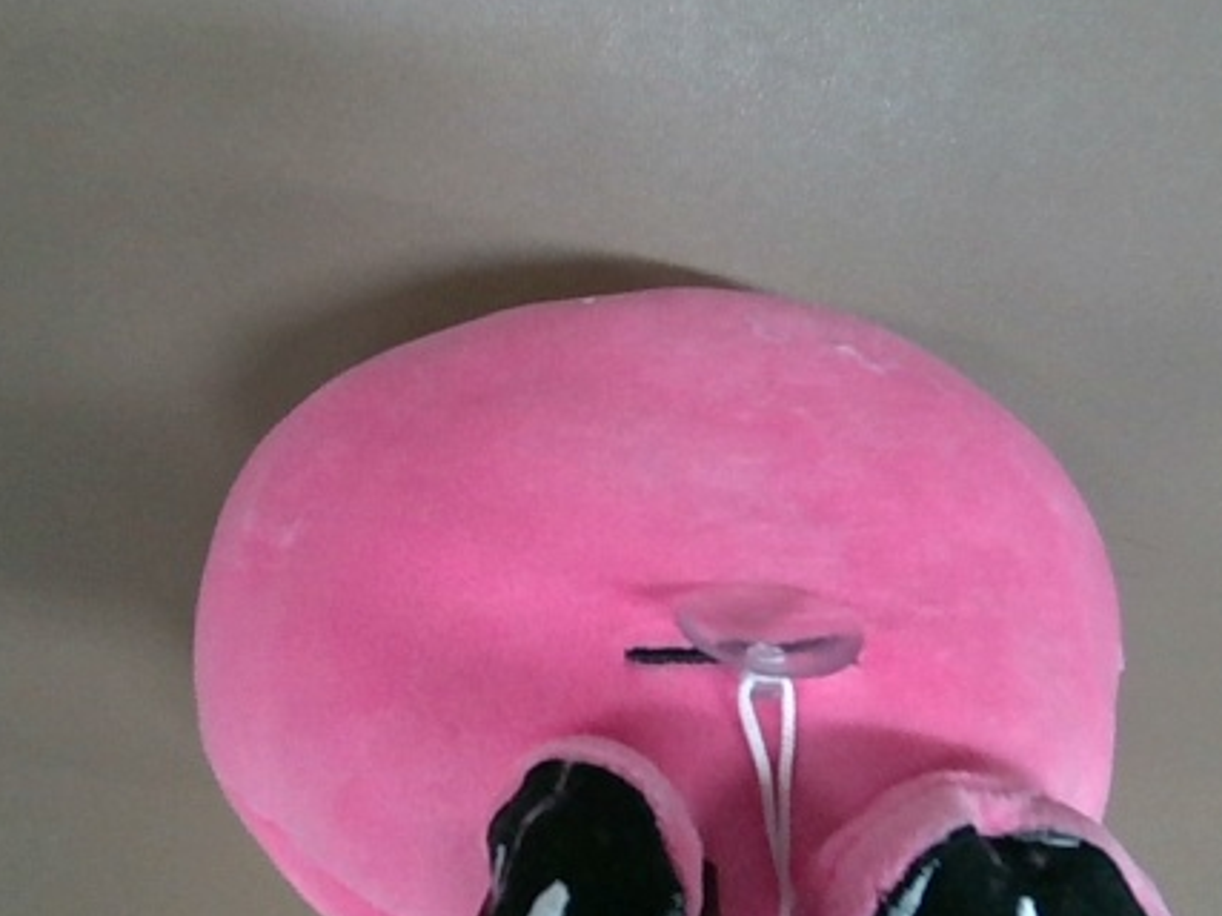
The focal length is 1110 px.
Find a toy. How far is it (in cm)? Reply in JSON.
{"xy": [608, 593], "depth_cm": 19.5}
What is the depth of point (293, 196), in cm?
23.7
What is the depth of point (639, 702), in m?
0.188
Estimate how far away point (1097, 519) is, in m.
0.312
